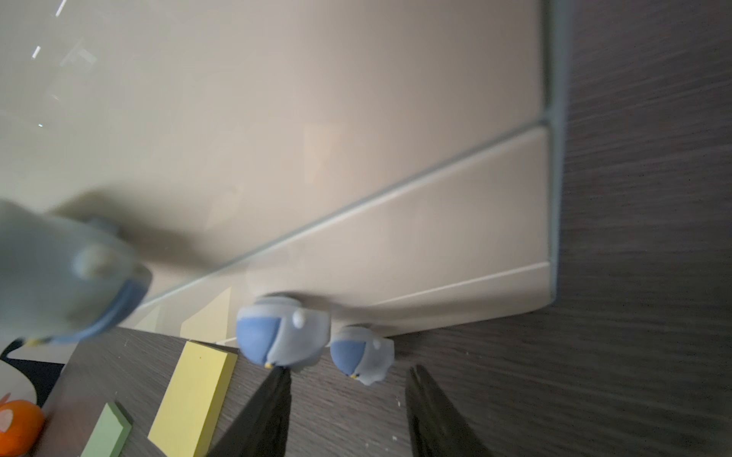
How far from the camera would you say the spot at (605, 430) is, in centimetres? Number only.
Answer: 9.3
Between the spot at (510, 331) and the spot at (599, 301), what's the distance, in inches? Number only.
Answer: 1.5
